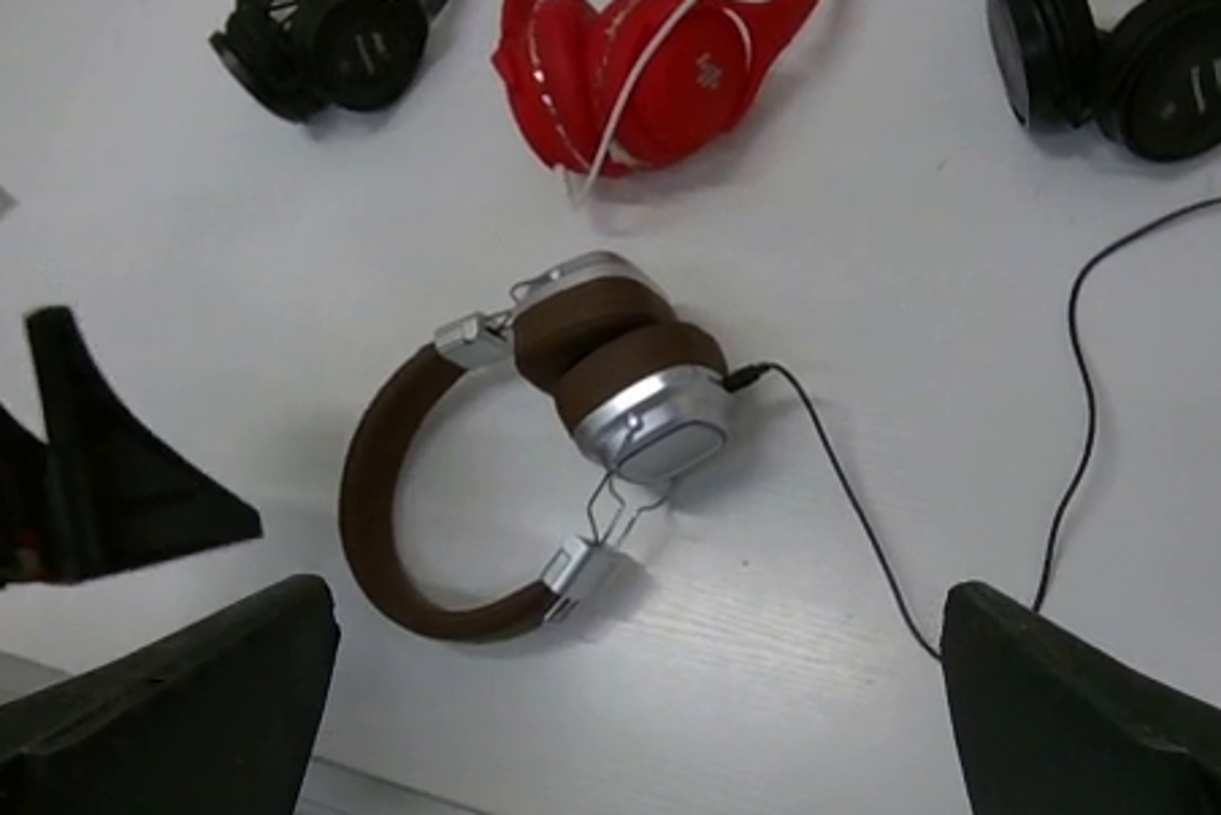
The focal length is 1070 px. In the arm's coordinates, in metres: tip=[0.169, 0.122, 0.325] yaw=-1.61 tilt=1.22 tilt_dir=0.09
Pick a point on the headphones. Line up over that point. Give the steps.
Headphones: pixel (1176, 79)
Going straight down, the gripper lands at: (932, 748)
Offset right in the image ≈ 0.122 m
Offset up in the image ≈ 0.255 m
Image right, in the arm's axes = (cos(yaw), sin(yaw)) = (cos(-1.61), sin(-1.61)) = (-0.039, -0.999)
Image up, in the arm's axes = (-sin(yaw), cos(yaw)) = (0.999, -0.039)
Move = offset right * image right + offset up * image up = 0.122 * (-0.039, -0.999) + 0.255 * (0.999, -0.039) = (0.250, -0.132) m
New position = tip + move = (0.169, 0.122) + (0.250, -0.132) = (0.419, -0.010) m
Length of the move = sqrt(0.250^2 + (-0.132)^2) = 0.283 m
Lined up before the move (within 0.02 m)? 0.283 >= 0.02, so no
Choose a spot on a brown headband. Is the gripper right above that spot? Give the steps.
Brown headband: pixel (388, 431)
Going straight down, the gripper lands at: (932, 748)
Offset right in the image ≈ -0.254 m
Offset up in the image ≈ 0.158 m
Image right, in the arm's axes = (cos(yaw), sin(yaw)) = (cos(-1.61), sin(-1.61)) = (-0.039, -0.999)
Image up, in the arm's axes = (-sin(yaw), cos(yaw)) = (0.999, -0.039)
Move = offset right * image right + offset up * image up = -0.254 * (-0.039, -0.999) + 0.158 * (0.999, -0.039) = (0.168, 0.248) m
New position = tip + move = (0.169, 0.122) + (0.168, 0.248) = (0.337, 0.370) m
Length of the move = sqrt(0.168^2 + 0.248^2) = 0.300 m
Lined up (within 0.02 m)? 0.300 >= 0.02, so no
